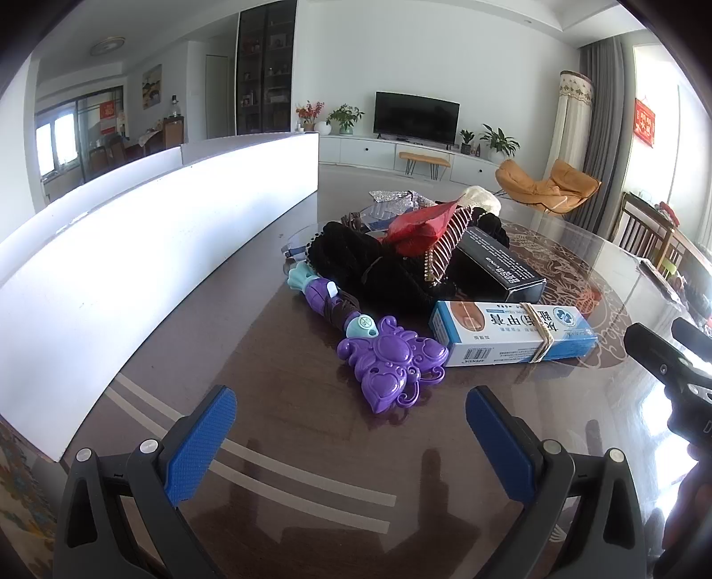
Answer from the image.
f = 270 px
**Question:** i need the depth for the red packet seen at (x=423, y=225)
Roughly is fine.
**Answer:** approximately 0.16 m

**Question:** Depth of point (x=235, y=498) from the viewer? Roughly is fine.
**Answer:** approximately 0.11 m

**Question:** Check: the purple butterfly toy wand seen at (x=392, y=363) nearer than 0.28 m to camera?
**Answer:** yes

**Question:** Is the long white tray wall seen at (x=134, y=267) more than 0.07 m from where the picture was taken?
**Answer:** yes

**Question:** Tell me the distance from the viewpoint to point (x=550, y=415). Roughly is fine.
**Answer:** approximately 0.14 m

